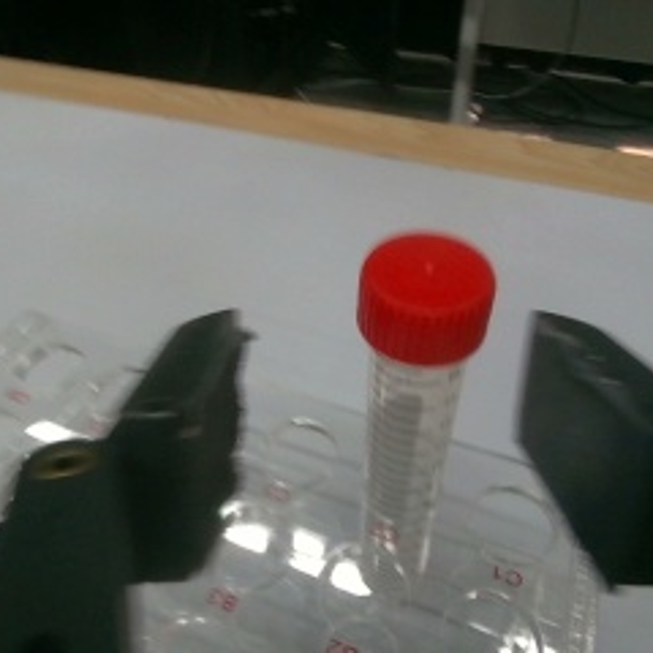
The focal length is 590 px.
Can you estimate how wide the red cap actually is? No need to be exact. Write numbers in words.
Two centimetres.
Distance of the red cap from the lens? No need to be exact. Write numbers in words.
Nine centimetres.
